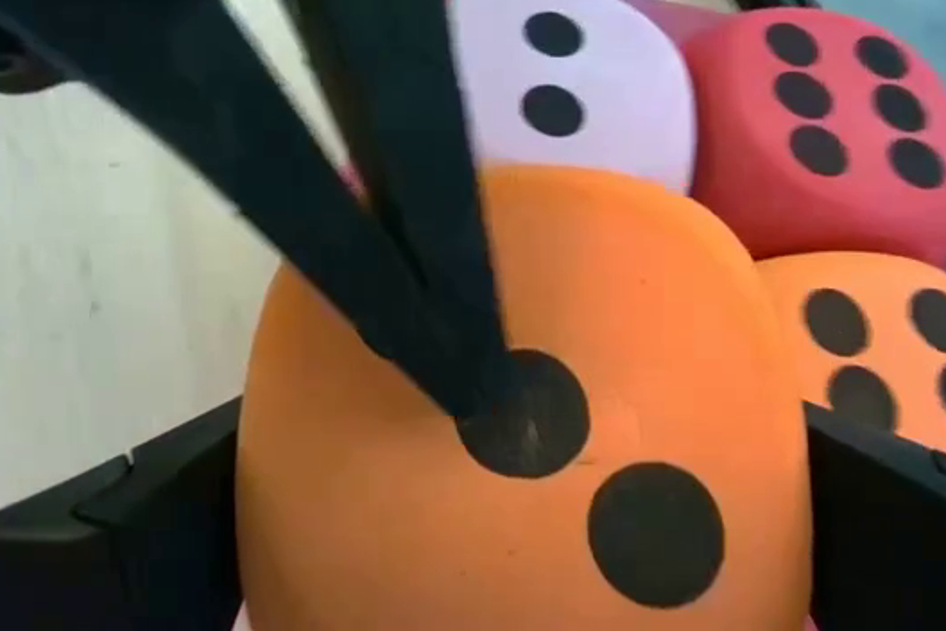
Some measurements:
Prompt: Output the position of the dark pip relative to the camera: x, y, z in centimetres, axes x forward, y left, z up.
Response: (7.6, -1.1, -1.6)

